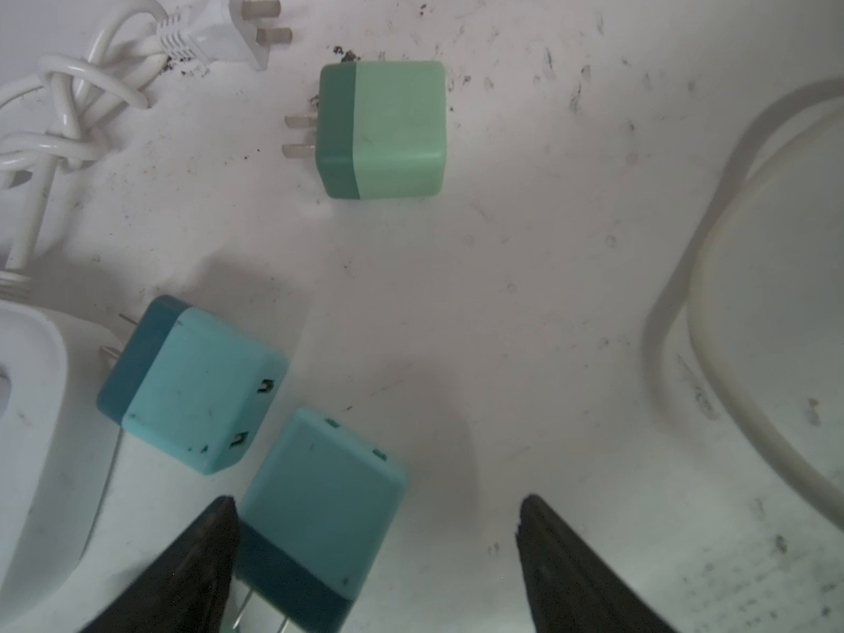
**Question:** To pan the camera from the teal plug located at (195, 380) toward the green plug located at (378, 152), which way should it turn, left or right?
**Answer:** right

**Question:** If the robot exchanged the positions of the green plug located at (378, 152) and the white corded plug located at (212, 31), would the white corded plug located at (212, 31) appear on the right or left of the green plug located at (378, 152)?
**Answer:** right

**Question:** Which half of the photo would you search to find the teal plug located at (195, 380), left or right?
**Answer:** left

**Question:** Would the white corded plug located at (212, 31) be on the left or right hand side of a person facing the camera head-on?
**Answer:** right

